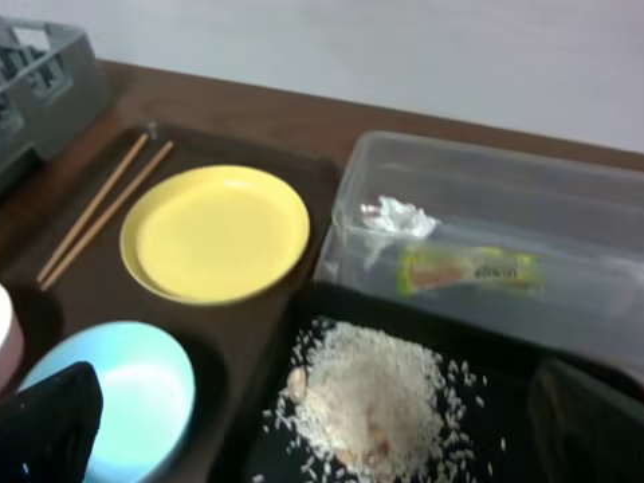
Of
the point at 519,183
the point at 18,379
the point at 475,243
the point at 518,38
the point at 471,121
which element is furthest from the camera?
the point at 471,121

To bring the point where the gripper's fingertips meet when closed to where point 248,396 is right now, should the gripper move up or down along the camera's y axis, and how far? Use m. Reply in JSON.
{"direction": "down", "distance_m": 0.080}

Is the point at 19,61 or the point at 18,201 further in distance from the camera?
the point at 19,61

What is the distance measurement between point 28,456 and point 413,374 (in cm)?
31.0

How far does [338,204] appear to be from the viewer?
34.4 cm

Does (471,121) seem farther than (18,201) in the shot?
Yes

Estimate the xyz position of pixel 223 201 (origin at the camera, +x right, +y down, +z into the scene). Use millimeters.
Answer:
(-108, -43, 473)

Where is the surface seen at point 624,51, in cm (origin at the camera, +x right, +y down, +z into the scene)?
(33.5, -21.1, 48.9)

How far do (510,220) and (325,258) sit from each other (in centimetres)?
18.5

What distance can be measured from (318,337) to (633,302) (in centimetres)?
29.5

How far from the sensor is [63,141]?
0.544m

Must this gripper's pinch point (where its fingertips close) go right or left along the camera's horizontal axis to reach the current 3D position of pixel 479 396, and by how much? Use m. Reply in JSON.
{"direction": "right", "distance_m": 0.126}

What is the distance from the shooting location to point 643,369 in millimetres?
354

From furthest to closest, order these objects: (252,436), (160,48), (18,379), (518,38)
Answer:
(160,48), (518,38), (18,379), (252,436)

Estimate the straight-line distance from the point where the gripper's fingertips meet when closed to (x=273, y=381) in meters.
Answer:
0.260

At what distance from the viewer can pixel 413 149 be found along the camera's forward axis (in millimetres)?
399

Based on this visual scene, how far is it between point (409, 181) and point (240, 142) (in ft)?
0.741

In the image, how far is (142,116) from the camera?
59.6 centimetres

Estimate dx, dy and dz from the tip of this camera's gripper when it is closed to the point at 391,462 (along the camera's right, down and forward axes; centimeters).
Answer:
(5.2, 12.1, 21.3)

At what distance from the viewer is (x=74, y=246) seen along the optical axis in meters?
0.430

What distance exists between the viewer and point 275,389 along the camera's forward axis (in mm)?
340

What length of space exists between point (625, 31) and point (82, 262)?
24.30 inches

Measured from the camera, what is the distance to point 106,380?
0.329m

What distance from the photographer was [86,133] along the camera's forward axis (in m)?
0.566

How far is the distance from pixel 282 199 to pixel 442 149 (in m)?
0.170

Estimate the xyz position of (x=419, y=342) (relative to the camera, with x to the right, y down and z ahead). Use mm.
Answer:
(81, 85, 368)

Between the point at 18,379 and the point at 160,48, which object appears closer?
the point at 18,379
